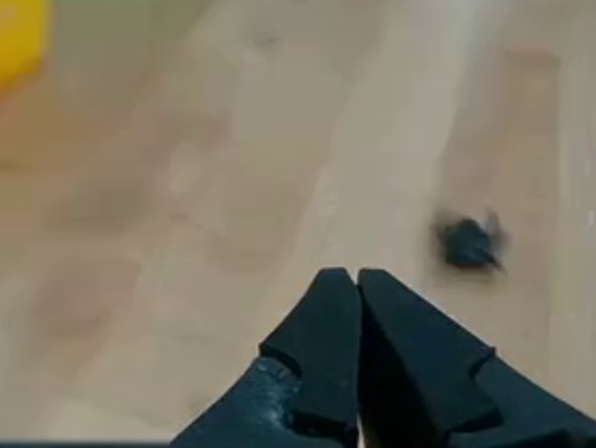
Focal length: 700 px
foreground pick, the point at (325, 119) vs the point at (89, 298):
The point at (89, 298).
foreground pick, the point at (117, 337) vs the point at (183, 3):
The point at (117, 337).
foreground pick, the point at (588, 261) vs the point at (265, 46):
The point at (588, 261).
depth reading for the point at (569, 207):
10.9 inches.
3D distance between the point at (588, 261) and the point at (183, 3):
9.8 inches.
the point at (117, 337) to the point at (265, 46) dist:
7.2 inches.
